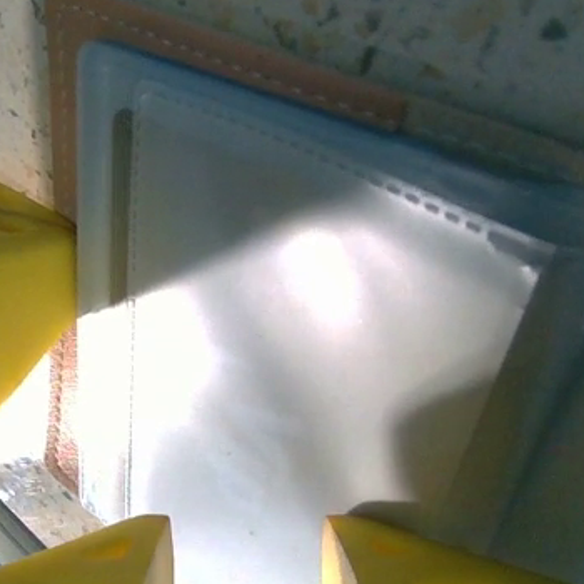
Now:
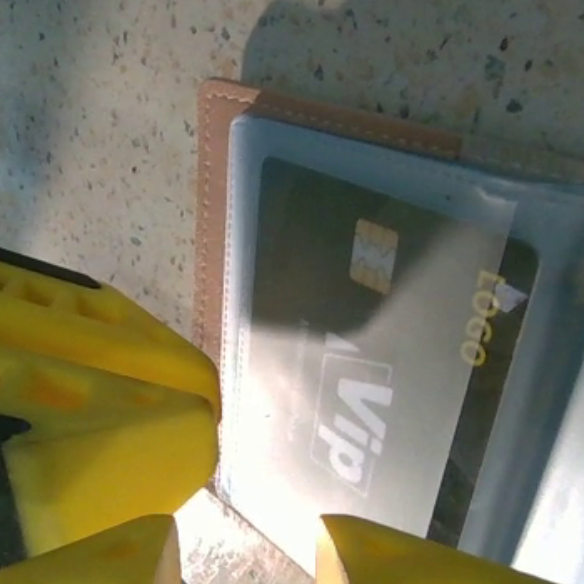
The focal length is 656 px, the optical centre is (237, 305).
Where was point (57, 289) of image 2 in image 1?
moved
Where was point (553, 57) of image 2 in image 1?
out of view
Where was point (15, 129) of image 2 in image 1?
out of view
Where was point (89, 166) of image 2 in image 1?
out of view
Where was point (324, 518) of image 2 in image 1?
on the gripper
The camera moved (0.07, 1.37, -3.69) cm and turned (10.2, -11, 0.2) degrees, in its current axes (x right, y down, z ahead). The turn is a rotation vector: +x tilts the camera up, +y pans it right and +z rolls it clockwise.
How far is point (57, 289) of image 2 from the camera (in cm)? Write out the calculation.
In image 1: it moved, so can't triangulate
Depth: about 13.7 cm
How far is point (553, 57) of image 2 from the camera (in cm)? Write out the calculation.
In image 1: out of view, so can't triangulate
Depth: about 8.8 cm
